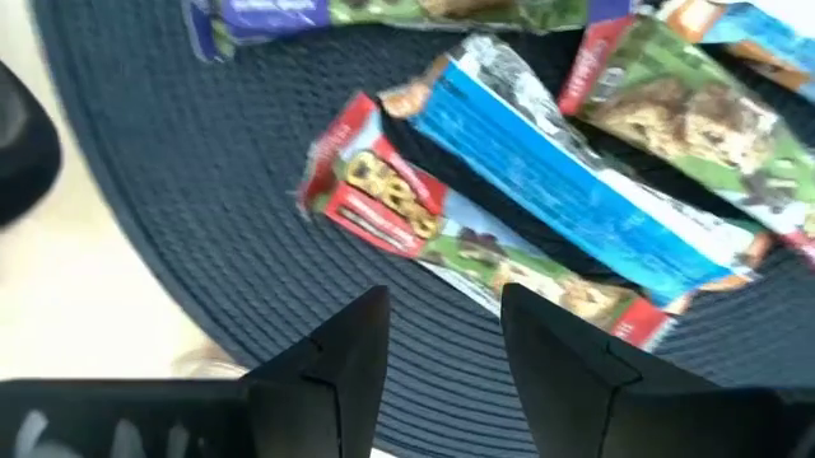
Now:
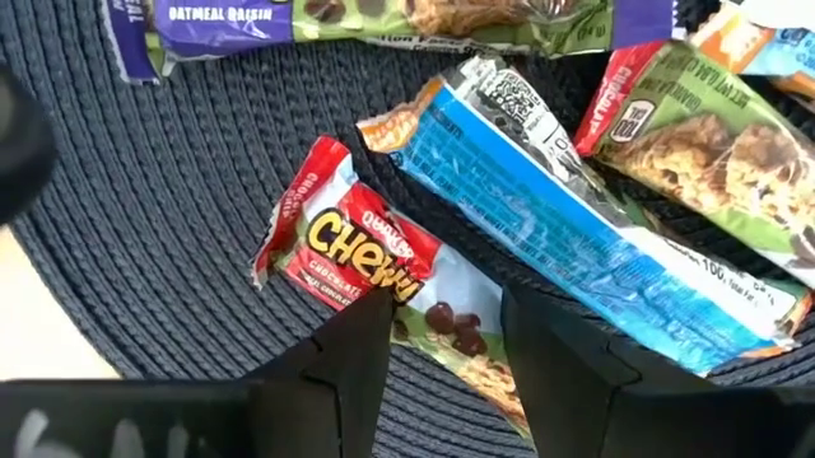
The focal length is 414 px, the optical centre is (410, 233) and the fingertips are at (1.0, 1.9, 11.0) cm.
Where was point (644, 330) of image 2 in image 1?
[622, 261]
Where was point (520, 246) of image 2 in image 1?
[515, 190]
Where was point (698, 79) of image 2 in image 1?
[660, 47]
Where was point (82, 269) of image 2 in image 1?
[155, 222]
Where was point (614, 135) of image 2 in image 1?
[592, 96]
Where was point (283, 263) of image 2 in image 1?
[323, 206]
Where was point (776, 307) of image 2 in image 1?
[733, 241]
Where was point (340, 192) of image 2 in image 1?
[370, 140]
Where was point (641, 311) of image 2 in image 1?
[618, 244]
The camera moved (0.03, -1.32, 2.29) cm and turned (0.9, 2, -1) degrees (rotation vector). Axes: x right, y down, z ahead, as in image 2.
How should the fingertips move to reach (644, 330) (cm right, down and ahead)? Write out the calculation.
In image 1: (622, 261)
Lens distortion: small
Without the rotation = (622, 261) rotated by (-0.9, -2, 1) degrees = (604, 271)
Disparity in y = 271 - 330 = -59 px
Pixels from centre = 271 - 233 = 38 px
Depth = (focal length * move down - pixels from centre * move ahead) / disparity = (414 * (-1.32) - 38 * 2.29) / (-59) = (-546.48 - 87.02) / (-59) = -633.5 / (-59) = 10.7 cm
Right of the camera = (x - centre x) * depth / focal length = (644 - 410) * 10.7 / 414 = 6.0 cm
Down from the camera = (y - centre y) * depth / focal length = (330 - 233) * 10.7 / 414 = 2.5 cm
Offset = (right, down, depth) - fingertips = (6.0, 2.5, 10.7) - (1.0, 1.9, 11.0) = (5.0, 0.6, -0.3) cm
Between the fingers? no
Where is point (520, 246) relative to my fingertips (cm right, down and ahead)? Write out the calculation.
In image 1: (515, 190)
Lens distortion: small
Without the rotation = (515, 190) rotated by (-0.9, -2, 1) degrees = (500, 199)
Disparity in y = 199 - 246 = -47 px
Pixels from centre = 199 - 233 = -34 px
Depth = (focal length * move down - pixels from centre * move ahead) / disparity = (414 * (-1.32) - (-34) * 2.29) / (-47) = (-546.48 - (-77.86)) / (-47) = -468.62 / (-47) = 10.0 cm
Right of the camera = (x - centre x) * depth / focal length = (520 - 410) * 10.0 / 414 = 2.7 cm
Down from the camera = (y - centre y) * depth / focal length = (246 - 233) * 10.0 / 414 = 0.3 cm
Offset = (right, down, depth) - fingertips = (2.7, 0.3, 10.0) - (1.0, 1.9, 11.0) = (1.7, -1.6, -1.0) cm
Between the fingers? no
